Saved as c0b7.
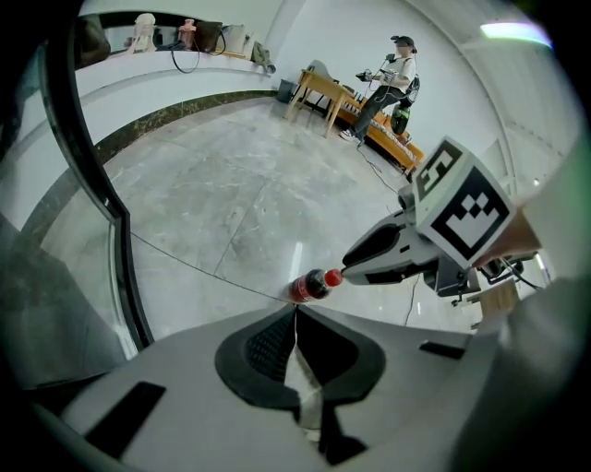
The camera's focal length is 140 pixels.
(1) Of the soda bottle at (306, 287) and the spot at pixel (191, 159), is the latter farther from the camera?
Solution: Yep.
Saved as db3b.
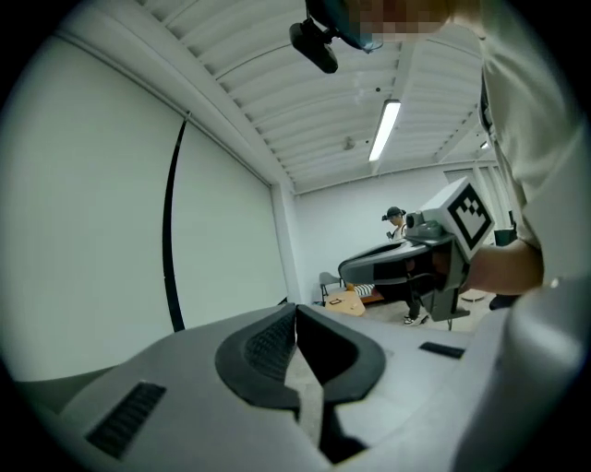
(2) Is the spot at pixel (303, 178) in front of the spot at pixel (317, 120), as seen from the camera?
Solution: Nope.
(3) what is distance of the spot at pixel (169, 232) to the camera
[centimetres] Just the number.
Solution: 73.2
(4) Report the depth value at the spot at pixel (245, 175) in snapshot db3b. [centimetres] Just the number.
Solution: 183.5
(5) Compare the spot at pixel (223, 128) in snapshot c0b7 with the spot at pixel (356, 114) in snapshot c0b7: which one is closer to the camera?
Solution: spot at pixel (223, 128) in snapshot c0b7
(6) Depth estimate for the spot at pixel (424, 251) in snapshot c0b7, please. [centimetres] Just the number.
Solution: 8.9
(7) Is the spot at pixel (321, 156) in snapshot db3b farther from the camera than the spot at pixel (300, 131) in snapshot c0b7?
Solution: Yep.
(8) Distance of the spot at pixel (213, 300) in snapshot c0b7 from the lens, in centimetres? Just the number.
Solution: 27.2
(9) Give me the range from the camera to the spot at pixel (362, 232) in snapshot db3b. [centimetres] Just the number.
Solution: 309.2
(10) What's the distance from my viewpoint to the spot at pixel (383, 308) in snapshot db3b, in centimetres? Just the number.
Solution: 213.2
